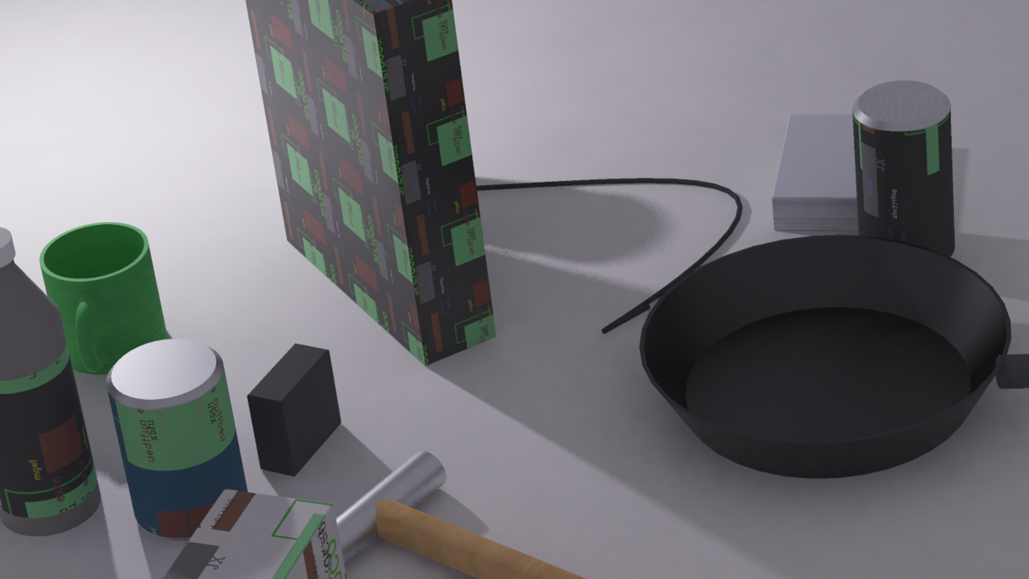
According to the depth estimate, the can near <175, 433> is 187 centimeters from the camera.
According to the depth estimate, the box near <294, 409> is 195 centimeters from the camera.
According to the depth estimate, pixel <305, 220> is 216 centimeters from the camera.
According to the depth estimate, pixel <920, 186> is 204 centimeters from the camera.
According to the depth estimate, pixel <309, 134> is 209 centimeters from the camera.
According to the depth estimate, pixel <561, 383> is 202 centimeters from the camera.
